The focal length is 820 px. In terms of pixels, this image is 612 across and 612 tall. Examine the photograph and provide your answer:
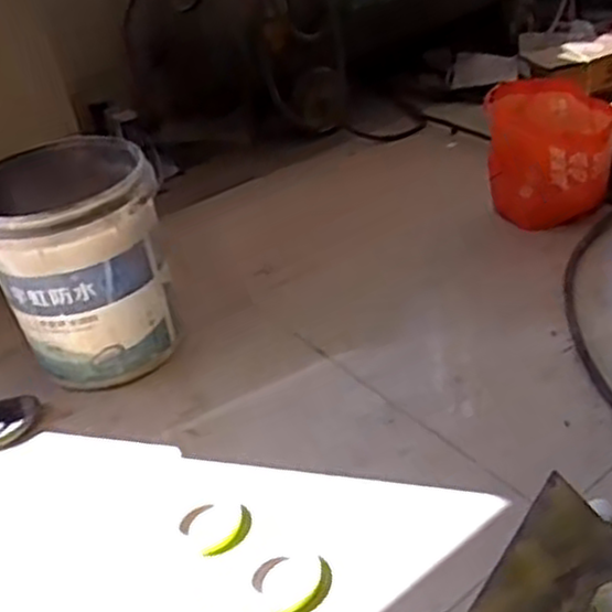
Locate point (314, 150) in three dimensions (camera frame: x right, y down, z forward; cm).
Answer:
(3.1, -43.3, 230.1)

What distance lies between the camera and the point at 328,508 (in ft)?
4.01

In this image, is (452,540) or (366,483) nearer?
(452,540)

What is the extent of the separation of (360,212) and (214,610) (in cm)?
133.9

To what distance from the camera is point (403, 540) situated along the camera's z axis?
1148 mm

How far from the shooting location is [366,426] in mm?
1389

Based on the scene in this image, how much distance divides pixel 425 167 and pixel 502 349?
2.911 feet

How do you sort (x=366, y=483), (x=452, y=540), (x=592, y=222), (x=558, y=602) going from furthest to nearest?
(x=592, y=222), (x=366, y=483), (x=452, y=540), (x=558, y=602)

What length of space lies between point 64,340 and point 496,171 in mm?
993

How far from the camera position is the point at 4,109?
189.5 cm

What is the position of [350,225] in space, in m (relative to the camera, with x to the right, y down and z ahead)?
(0.128, -0.223, 2.277)

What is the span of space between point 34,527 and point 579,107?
1.29 m

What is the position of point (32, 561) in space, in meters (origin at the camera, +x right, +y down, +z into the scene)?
(-0.391, 0.371, 1.258)

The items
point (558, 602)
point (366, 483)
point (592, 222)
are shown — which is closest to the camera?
point (558, 602)

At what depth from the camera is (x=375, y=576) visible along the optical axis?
111.6 centimetres

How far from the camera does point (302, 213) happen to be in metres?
2.31

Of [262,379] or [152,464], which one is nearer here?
[152,464]

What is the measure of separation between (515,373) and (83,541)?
0.74m

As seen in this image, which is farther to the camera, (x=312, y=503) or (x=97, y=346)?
(x=97, y=346)

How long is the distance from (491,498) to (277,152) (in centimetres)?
139.2

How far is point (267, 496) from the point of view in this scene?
4.146 feet

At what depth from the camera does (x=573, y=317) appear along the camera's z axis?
1.55 m

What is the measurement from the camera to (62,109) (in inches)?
77.78
